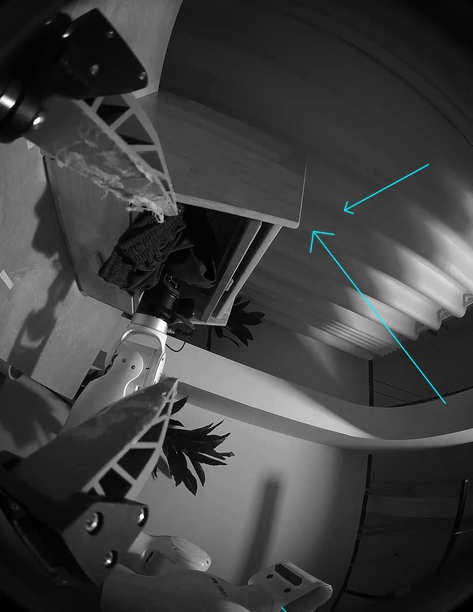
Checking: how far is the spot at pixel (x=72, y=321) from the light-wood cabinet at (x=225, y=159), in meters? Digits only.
0.561
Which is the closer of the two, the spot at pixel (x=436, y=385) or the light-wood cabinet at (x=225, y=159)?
light-wood cabinet at (x=225, y=159)
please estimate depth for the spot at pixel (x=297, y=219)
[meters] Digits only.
0.356
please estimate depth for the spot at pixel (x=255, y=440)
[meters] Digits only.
1.693
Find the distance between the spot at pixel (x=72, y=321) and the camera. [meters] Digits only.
0.587
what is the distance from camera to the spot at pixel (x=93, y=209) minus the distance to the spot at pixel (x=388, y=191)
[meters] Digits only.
-0.668
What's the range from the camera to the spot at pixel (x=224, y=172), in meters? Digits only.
0.352
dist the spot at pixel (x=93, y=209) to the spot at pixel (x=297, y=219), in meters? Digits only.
0.326
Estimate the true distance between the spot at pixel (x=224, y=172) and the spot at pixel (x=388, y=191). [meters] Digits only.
1.047
